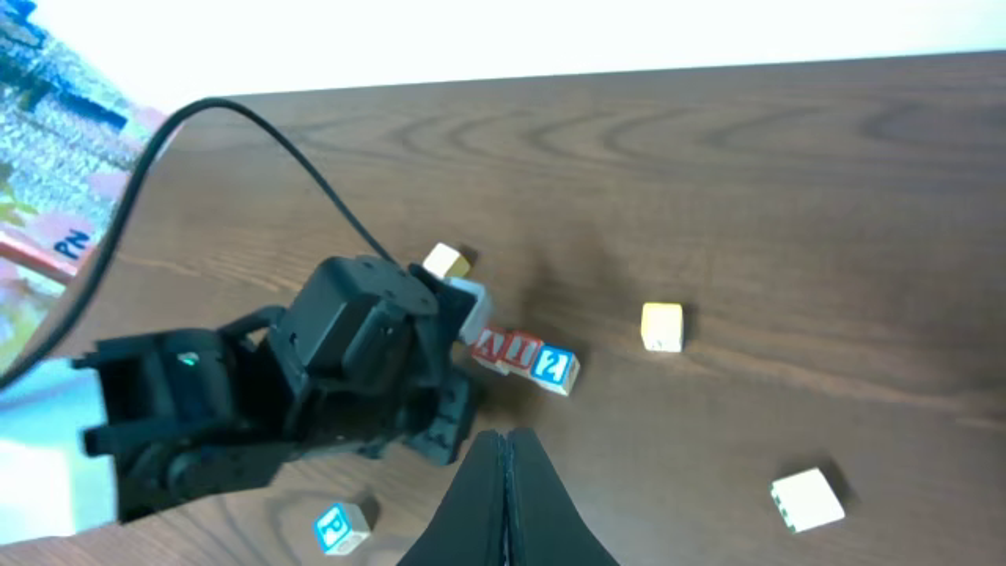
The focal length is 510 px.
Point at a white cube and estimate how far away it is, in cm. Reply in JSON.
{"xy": [805, 497], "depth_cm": 32.4}
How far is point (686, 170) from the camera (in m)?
0.507
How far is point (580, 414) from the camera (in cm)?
42.9
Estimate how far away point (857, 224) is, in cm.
42.4
